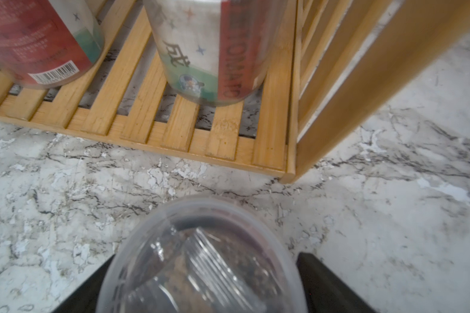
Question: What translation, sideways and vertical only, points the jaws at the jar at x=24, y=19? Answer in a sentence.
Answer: Centering the claw on the jar at x=24, y=19 means moving it 4 inches to the left and 4 inches up.

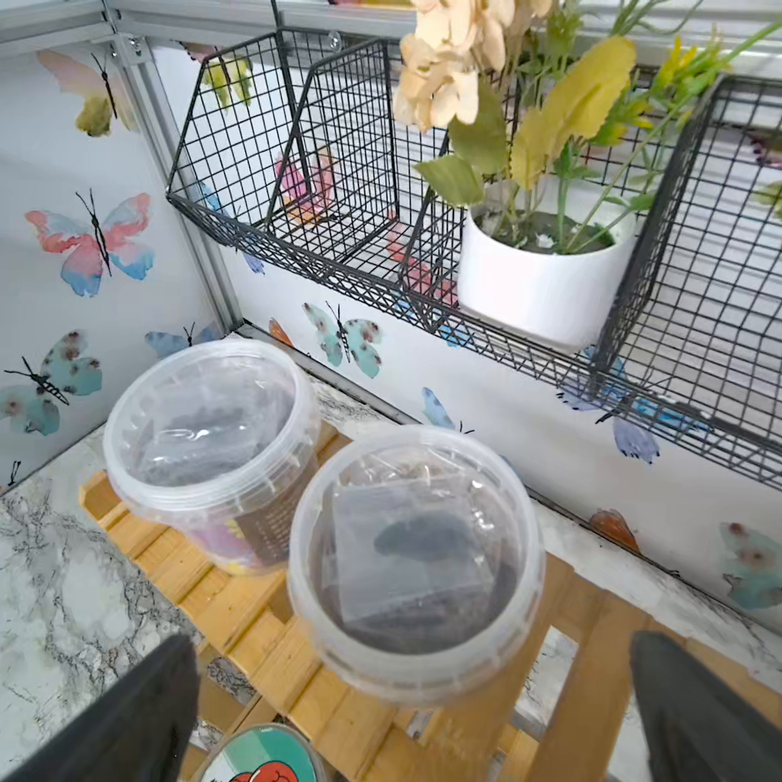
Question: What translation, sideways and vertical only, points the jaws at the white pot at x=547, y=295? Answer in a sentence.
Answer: Centering the claw on the white pot at x=547, y=295 means moving it 3 inches to the right and 1 inch up.

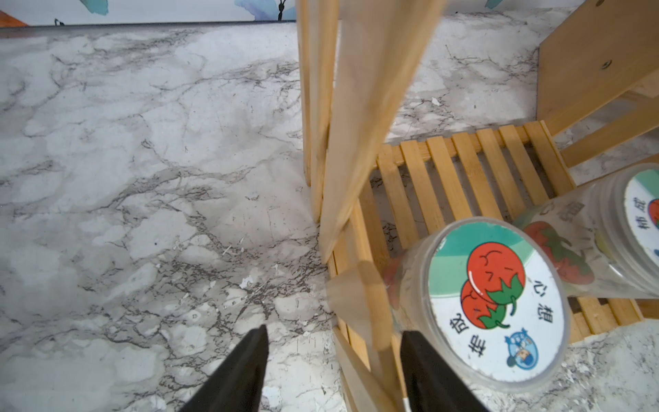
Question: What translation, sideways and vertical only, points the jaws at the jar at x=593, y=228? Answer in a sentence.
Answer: Centering the claw on the jar at x=593, y=228 means moving it 7 inches to the right and 0 inches up.

